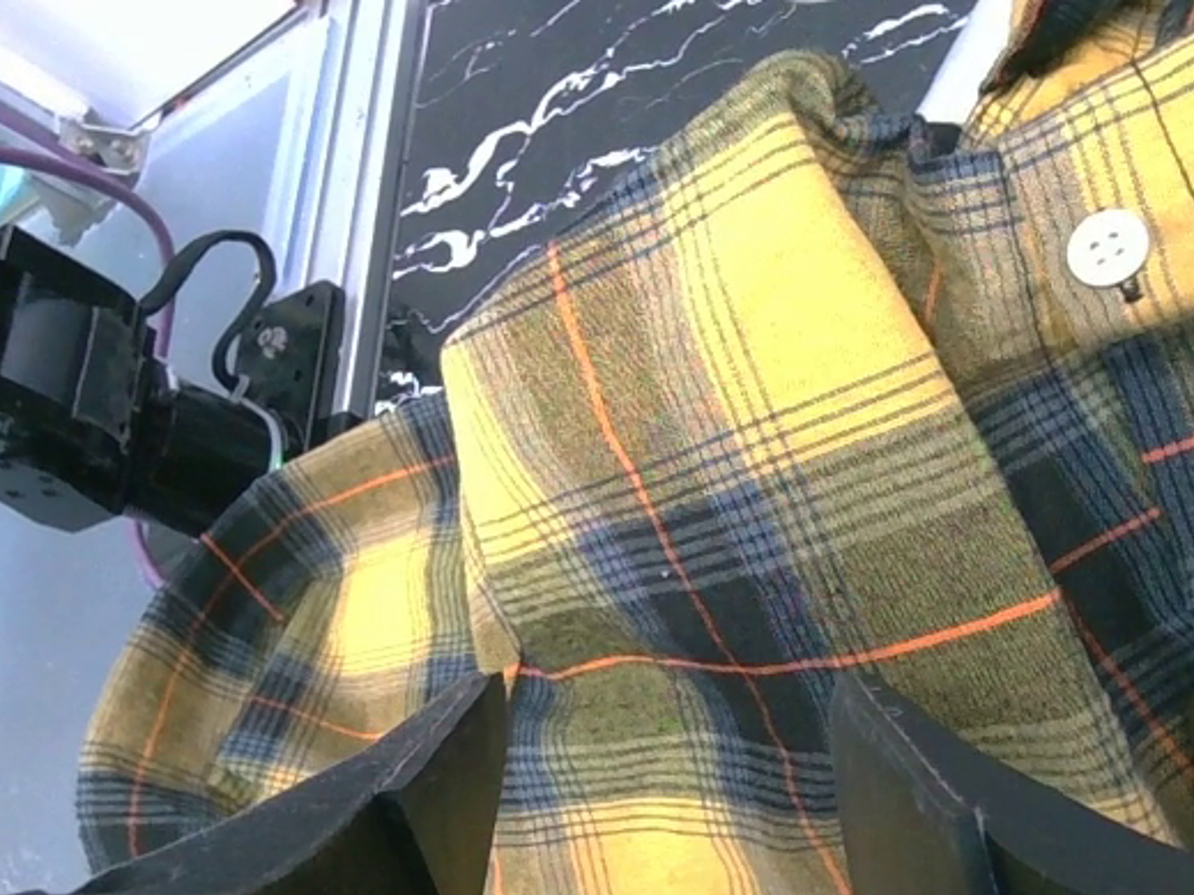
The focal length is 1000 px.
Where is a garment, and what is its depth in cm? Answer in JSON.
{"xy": [810, 447], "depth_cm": 18.1}
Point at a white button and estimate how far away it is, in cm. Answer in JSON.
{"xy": [1107, 242], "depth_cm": 16.2}
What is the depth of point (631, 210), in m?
0.186
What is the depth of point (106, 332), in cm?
35.6
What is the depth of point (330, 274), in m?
0.474
